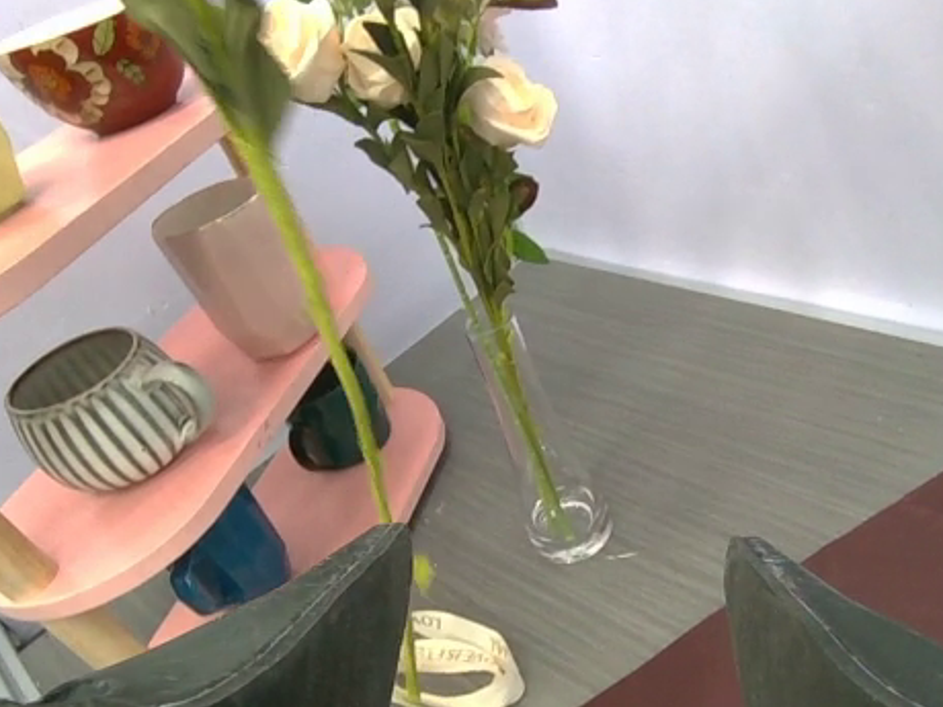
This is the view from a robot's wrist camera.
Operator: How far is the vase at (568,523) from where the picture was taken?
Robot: about 62.5cm
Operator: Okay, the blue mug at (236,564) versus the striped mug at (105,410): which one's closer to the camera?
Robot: the striped mug
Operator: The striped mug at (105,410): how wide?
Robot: about 9.9cm
